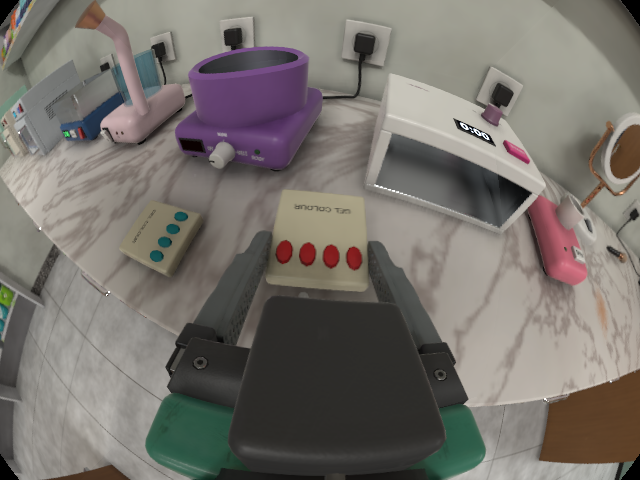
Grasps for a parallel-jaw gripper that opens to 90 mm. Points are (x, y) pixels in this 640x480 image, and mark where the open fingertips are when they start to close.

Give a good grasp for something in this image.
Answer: [[141, 273], [180, 205]]

